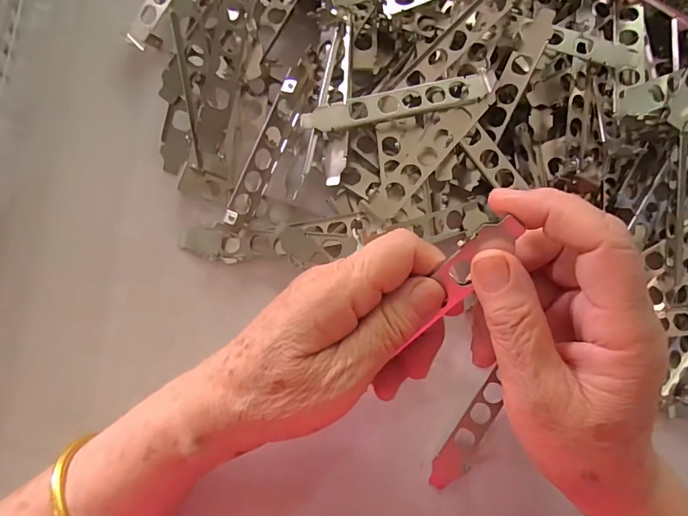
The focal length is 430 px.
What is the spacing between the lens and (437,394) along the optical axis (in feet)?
0.94

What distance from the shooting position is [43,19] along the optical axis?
305 mm

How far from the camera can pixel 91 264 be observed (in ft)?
0.95

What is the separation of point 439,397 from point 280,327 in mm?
148

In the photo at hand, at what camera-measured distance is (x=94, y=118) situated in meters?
0.30

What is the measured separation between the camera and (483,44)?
276mm

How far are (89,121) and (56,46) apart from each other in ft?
0.19

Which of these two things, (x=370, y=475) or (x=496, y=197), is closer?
(x=496, y=197)

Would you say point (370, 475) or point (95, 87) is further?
point (95, 87)

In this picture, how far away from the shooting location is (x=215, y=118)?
0.934 feet

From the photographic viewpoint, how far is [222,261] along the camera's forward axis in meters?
0.29

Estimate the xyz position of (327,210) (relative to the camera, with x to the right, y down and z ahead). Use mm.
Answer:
(-10, -32, 294)

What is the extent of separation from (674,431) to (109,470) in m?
0.35

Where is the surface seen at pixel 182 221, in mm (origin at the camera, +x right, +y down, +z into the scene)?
(-105, -24, 297)

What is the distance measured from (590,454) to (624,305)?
0.07 m

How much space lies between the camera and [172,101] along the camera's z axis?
0.29 metres

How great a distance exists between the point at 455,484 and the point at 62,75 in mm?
368

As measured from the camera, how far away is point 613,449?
16.9 centimetres

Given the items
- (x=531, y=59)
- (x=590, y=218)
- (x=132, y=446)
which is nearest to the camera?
(x=590, y=218)

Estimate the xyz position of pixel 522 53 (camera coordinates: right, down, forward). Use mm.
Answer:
(115, -132, 269)

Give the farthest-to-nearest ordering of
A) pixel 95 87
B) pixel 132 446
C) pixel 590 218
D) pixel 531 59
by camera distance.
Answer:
pixel 95 87 > pixel 531 59 > pixel 132 446 > pixel 590 218

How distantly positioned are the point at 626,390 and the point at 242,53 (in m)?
0.28

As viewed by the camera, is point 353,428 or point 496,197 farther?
point 353,428
